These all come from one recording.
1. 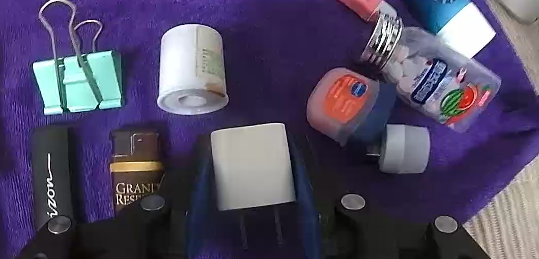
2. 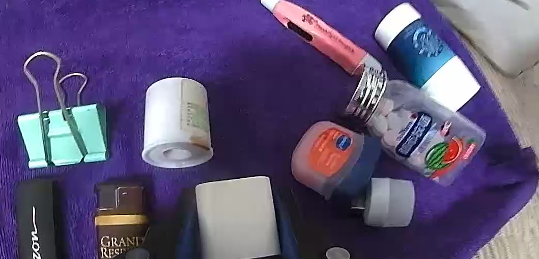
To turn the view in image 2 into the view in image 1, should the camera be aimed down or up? down
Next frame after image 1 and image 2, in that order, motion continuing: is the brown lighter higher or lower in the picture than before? lower
